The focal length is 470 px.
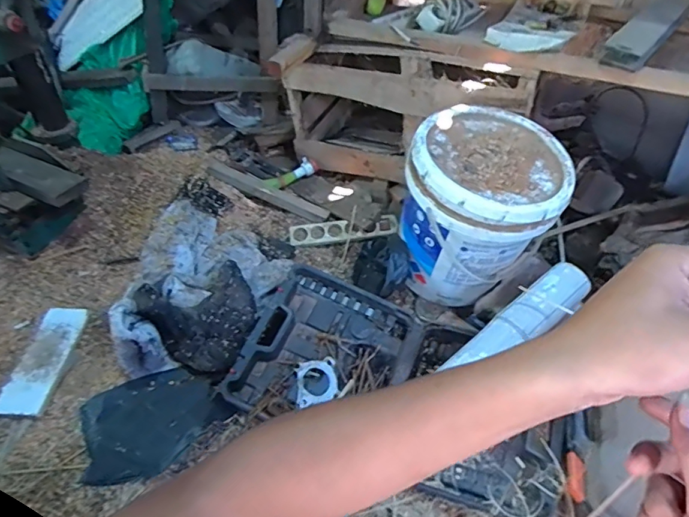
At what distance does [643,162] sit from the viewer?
1409 mm

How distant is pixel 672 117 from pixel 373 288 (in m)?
1.02

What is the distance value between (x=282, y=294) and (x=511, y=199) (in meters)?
0.47

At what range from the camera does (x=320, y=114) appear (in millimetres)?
1388

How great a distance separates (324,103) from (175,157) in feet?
1.49

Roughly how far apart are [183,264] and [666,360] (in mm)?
947

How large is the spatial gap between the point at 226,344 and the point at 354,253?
41.5cm

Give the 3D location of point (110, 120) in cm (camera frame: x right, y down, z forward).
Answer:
(-65.7, -38.6, 132.8)

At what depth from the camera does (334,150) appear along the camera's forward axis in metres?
1.28

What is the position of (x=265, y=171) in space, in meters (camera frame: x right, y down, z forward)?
(-0.229, -0.252, 1.376)

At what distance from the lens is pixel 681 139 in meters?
1.34

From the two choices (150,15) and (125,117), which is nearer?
(150,15)

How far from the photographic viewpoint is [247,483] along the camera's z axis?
11.53 inches

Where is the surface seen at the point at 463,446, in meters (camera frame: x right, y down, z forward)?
(0.070, 0.110, 0.276)

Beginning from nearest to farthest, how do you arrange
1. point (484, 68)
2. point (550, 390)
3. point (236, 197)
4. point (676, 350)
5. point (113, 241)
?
point (676, 350) < point (550, 390) < point (484, 68) < point (113, 241) < point (236, 197)

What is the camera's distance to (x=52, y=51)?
4.336 feet

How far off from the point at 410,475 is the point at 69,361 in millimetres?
816

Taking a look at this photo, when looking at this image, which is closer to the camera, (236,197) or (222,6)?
(236,197)

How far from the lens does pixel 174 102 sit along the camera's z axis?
1.44 m

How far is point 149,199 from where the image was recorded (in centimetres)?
110.7

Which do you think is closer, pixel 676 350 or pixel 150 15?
pixel 676 350

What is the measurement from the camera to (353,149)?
4.153ft

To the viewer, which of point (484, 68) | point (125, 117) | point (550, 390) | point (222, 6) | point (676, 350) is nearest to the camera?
point (676, 350)
